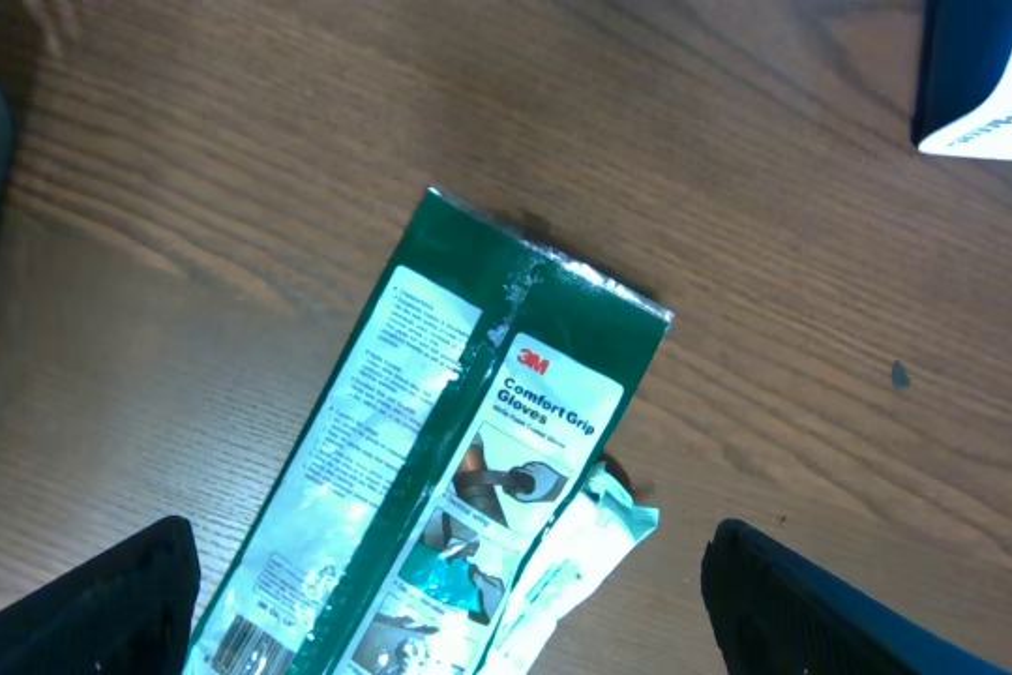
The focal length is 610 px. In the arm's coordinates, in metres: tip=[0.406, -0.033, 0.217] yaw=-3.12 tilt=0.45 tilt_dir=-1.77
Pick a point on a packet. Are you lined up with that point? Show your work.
Packet: at (499, 353)
Spot straight below the gripper: (401, 397)
Offset right in the image ≈ 0.048 m
Offset up in the image ≈ 0.023 m
Image right, in the arm's axes = (cos(yaw), sin(yaw)) = (cos(-3.12), sin(-3.12)) = (-1.000, -0.022)
Image up, in the arm's axes = (-sin(yaw), cos(yaw)) = (0.022, -1.000)
Move = offset right · image right + offset up · image up = 0.048 · (-1.000, -0.022) + 0.023 · (0.022, -1.000) = (-0.047, -0.024) m
New position = tip + move = (0.406, -0.033) + (-0.047, -0.024) = (0.359, -0.057) m
Distance to move = √((-0.047)² + (-0.024)²) = 0.053 m
Lined up (within 0.02 m)? 0.053 ≥ 0.02, so no
